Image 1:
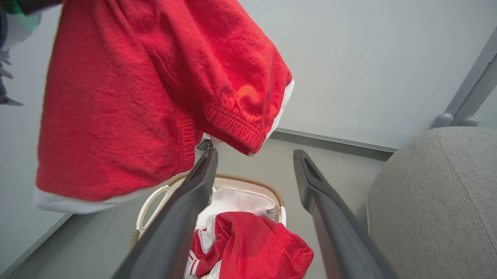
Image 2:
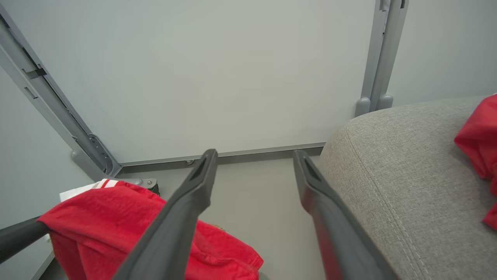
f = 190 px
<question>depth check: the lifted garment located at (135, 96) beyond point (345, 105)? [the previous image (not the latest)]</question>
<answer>No.</answer>
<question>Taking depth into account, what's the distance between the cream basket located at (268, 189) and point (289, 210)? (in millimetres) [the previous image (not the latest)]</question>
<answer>164mm.</answer>
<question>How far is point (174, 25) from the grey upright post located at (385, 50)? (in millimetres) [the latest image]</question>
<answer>560mm.</answer>
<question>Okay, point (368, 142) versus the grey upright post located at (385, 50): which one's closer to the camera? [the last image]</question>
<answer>Point (368, 142).</answer>
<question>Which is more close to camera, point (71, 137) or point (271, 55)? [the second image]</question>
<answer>Point (271, 55).</answer>
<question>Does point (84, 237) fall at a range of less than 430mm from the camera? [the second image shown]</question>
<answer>Yes.</answer>
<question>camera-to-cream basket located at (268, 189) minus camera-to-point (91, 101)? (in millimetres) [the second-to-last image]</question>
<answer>333mm.</answer>
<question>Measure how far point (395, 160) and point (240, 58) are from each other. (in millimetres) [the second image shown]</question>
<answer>437mm.</answer>
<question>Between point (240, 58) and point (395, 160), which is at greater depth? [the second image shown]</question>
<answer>Point (240, 58).</answer>
